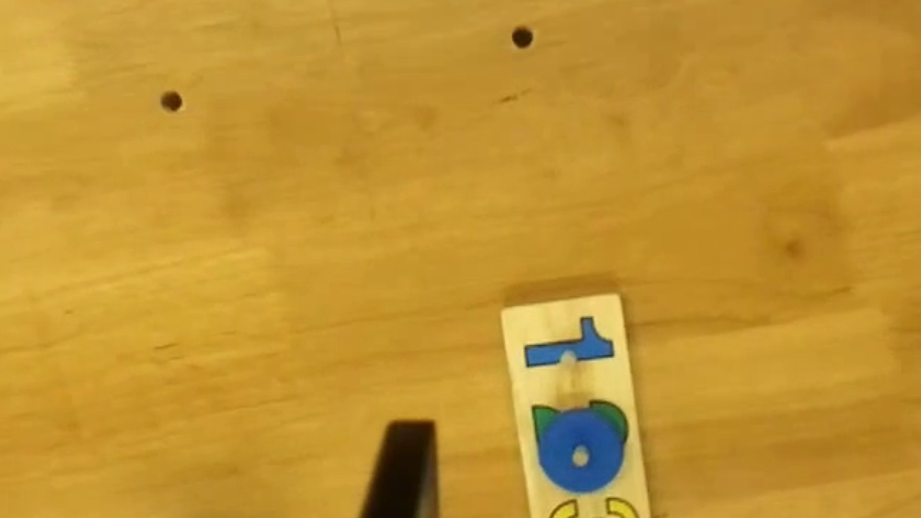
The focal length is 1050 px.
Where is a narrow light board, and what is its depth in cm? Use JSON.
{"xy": [564, 336], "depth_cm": 46.7}
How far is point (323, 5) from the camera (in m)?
0.459
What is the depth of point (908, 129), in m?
0.450
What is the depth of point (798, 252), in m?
0.461
